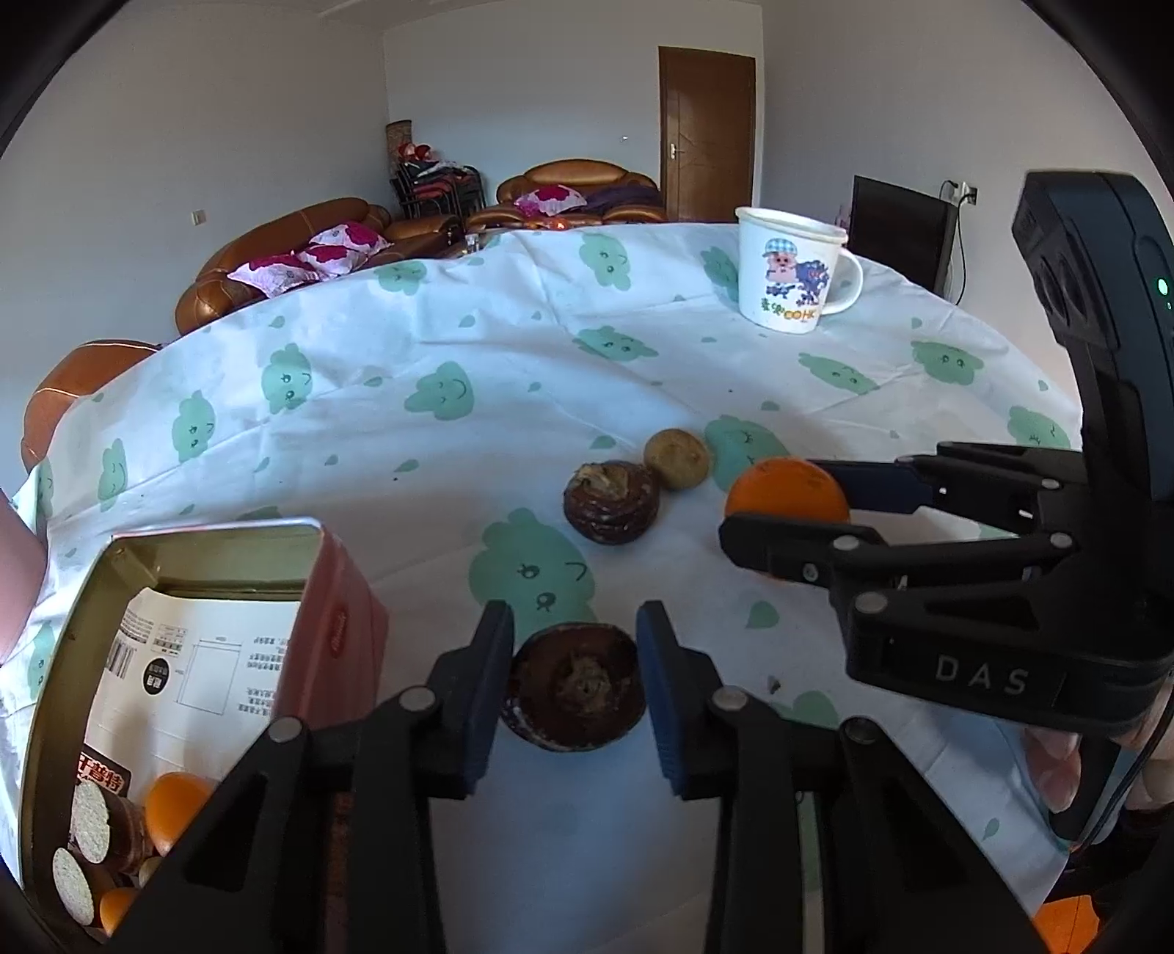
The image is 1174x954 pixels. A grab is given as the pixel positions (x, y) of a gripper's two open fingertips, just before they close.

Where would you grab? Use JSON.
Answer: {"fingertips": [[577, 457], [655, 586]]}

